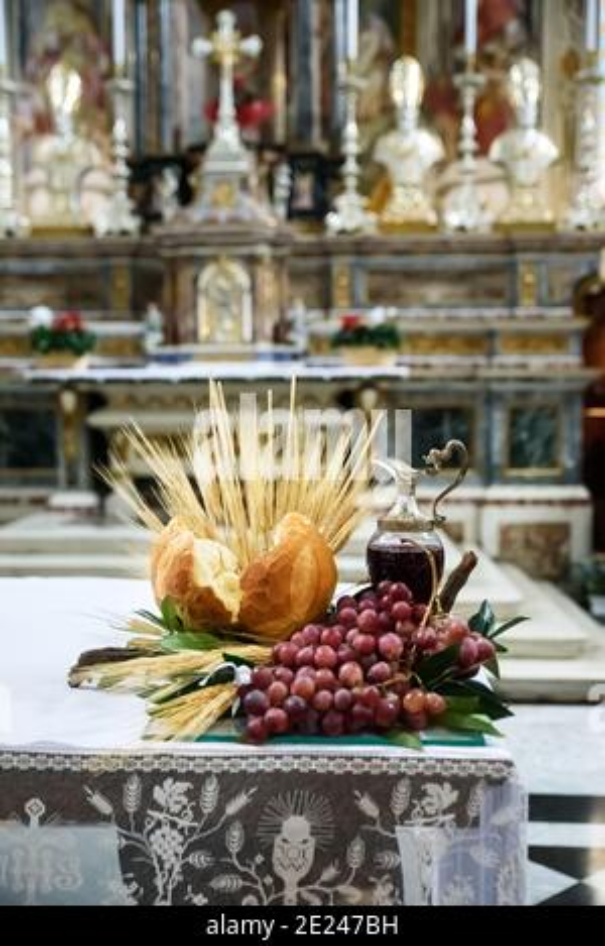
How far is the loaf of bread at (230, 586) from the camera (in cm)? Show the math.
Edges: (151, 577), (337, 577)
True span ~ 33.2 cm
Span in the image = 337 - 151 = 186 px
Focal length ~ 1230 px
Depth = focal length * true span / span in the image = 1230 * 33.2 / 186 = 219.5 cm
